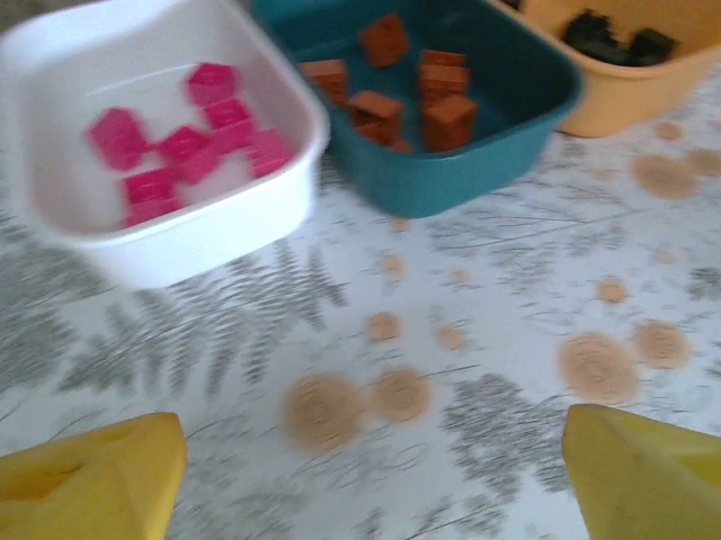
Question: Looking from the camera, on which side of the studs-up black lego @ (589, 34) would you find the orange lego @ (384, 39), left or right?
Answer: Left

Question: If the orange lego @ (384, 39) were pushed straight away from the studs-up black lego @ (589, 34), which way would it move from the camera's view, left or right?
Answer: Left

